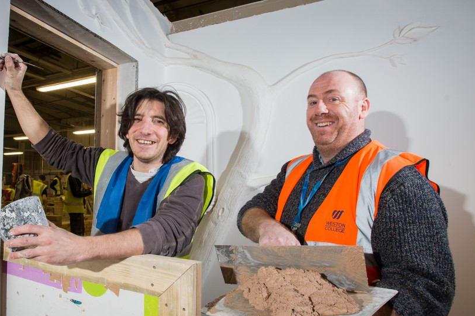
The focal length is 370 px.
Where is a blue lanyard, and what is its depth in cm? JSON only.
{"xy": [312, 193], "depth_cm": 110.8}
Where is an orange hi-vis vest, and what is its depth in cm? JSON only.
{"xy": [357, 230], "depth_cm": 96.5}
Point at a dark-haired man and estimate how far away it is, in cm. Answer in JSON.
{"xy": [119, 181], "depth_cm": 135.2}
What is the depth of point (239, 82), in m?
1.997
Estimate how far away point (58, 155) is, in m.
1.425
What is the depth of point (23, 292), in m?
1.167
